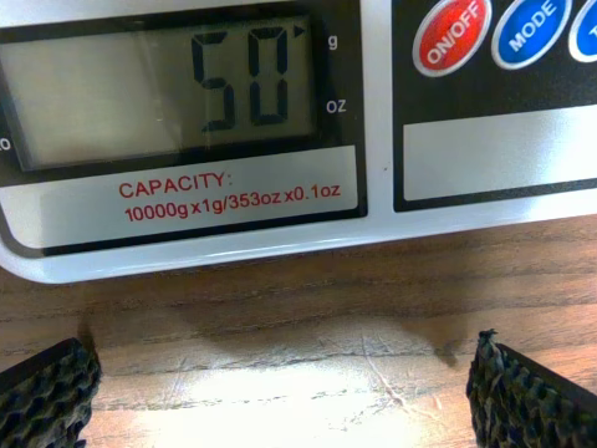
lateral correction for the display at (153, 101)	left
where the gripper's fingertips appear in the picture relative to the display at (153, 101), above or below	below
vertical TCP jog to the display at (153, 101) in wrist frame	up: 6.1 cm
